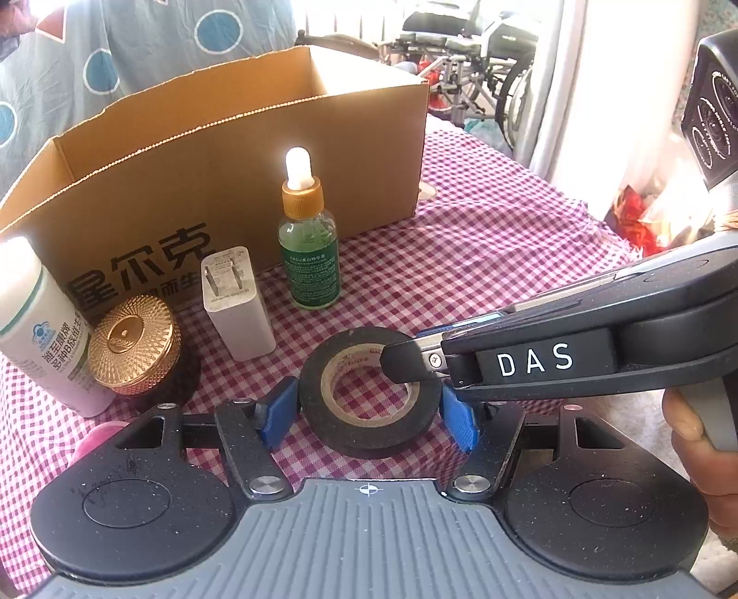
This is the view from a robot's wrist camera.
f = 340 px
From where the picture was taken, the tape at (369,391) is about 6.6 in away.
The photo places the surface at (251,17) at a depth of 38.6 in.
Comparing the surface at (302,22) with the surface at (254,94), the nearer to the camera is the surface at (254,94).
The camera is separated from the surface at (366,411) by 6.3 in.
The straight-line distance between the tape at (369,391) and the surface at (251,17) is 60.3 in.
